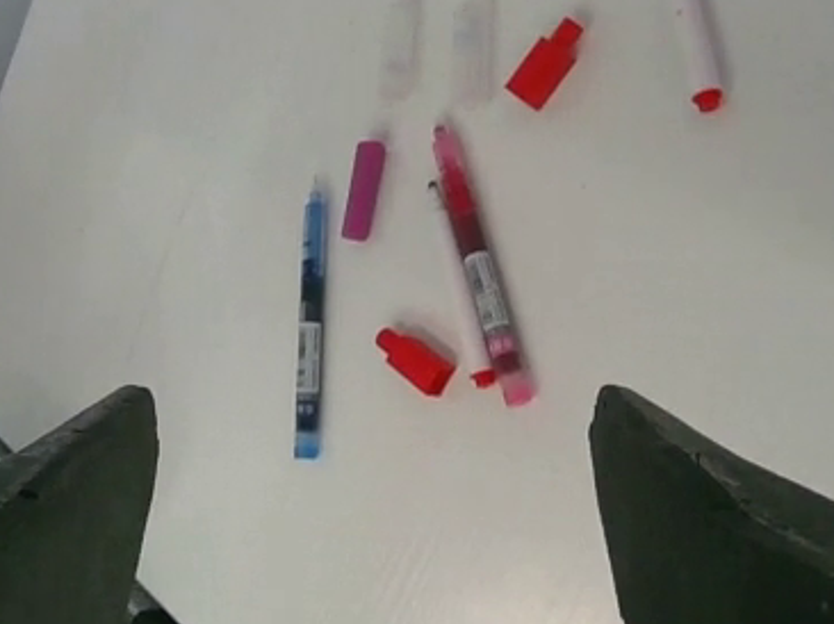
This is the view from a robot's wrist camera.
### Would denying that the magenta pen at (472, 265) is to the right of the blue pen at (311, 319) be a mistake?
yes

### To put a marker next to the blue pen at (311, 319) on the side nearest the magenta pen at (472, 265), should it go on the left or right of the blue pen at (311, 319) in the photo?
right

